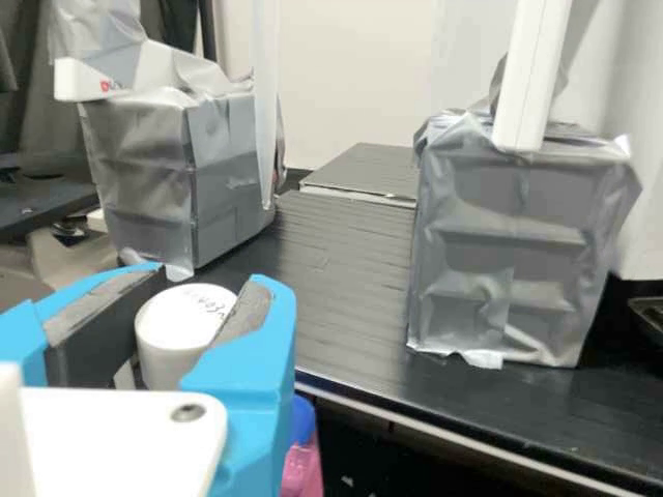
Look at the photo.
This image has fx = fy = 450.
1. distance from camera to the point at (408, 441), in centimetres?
Depth: 38.7 centimeters.
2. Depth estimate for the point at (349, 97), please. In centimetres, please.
Its depth is about 109.0 centimeters.
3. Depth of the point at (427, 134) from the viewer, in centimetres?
It's roughly 23.5 centimeters from the lens.
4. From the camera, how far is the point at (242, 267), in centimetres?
Maybe 33.0 centimeters.
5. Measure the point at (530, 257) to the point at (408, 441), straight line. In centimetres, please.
I get 23.7 centimeters.
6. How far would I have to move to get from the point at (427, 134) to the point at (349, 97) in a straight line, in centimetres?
My estimate is 90.7 centimeters.
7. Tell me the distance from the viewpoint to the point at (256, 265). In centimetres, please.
33.4 centimeters, roughly.
